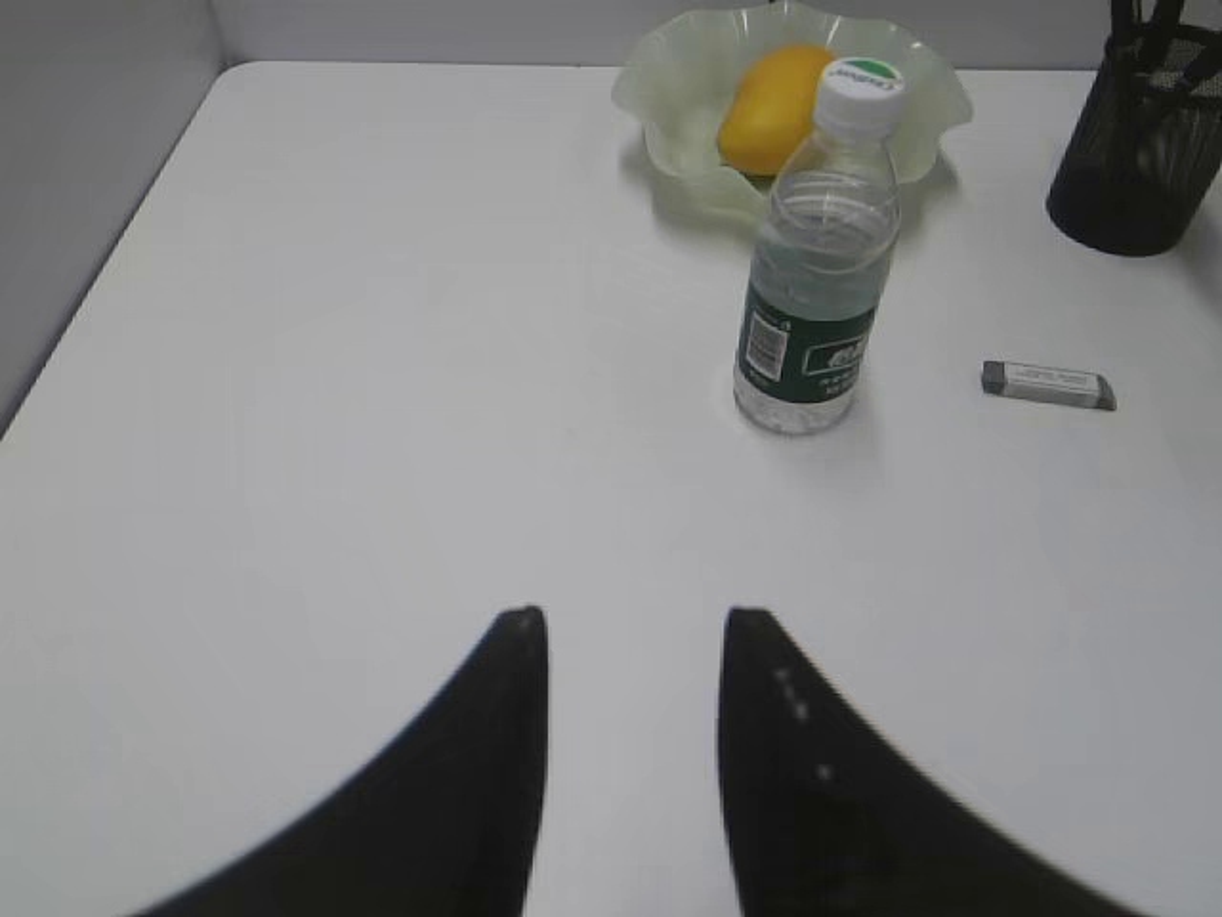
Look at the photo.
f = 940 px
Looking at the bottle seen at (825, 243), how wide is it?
approximately 5.5 cm
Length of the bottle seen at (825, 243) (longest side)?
approximately 17.0 cm
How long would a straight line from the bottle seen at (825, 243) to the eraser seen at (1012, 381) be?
approximately 15.3 cm
